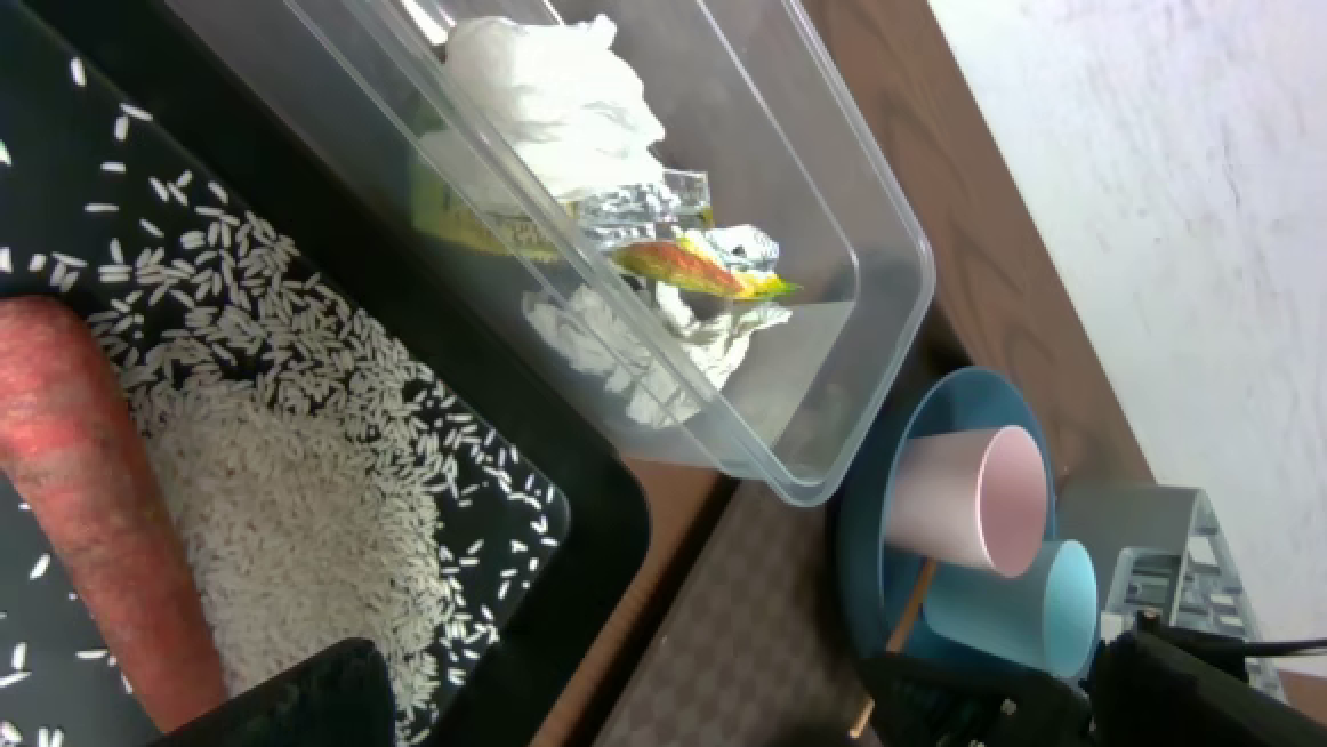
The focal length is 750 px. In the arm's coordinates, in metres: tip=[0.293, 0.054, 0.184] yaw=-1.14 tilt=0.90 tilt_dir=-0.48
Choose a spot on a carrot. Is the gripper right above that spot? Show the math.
Carrot: pixel (74, 455)
Going straight down, the gripper lands at: (303, 538)
Error right in the image ≈ -0.056 m
Error up in the image ≈ 0.026 m
Image right, in the arm's axes = (cos(yaw), sin(yaw)) = (cos(-1.14), sin(-1.14)) = (0.418, -0.909)
Image up, in the arm's axes = (-sin(yaw), cos(yaw)) = (0.909, 0.418)
Move = error right × image right + error up × image up = -0.056 × (0.418, -0.909) + 0.026 × (0.909, 0.418) = (0.000, 0.062) m
Goal = tip + move = (0.293, 0.054) + (0.000, 0.062) = (0.293, 0.116) m
Length of the move = √(0.000² + 0.062²) = 0.062 m
Lined up (within 0.02 m)? 0.062 ≥ 0.02, so no
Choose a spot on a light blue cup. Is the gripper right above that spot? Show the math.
Light blue cup: pixel (1022, 617)
Going straight down, the gripper lands at: (303, 538)
Error right in the image ≈ 0.325 m
Error up in the image ≈ -0.060 m
Image right, in the arm's axes = (cos(yaw), sin(yaw)) = (cos(-1.14), sin(-1.14)) = (0.418, -0.909)
Image up, in the arm's axes = (-sin(yaw), cos(yaw)) = (0.909, 0.418)
Move = error right × image right + error up × image up = 0.325 × (0.418, -0.909) + (-0.060) × (0.909, 0.418) = (0.081, -0.321) m
Goal = tip + move = (0.293, 0.054) + (0.081, -0.321) = (0.374, -0.267) m
Length of the move = √(0.081² + (-0.321)²) = 0.331 m
Lined up (within 0.02 m)? 0.331 ≥ 0.02, so no
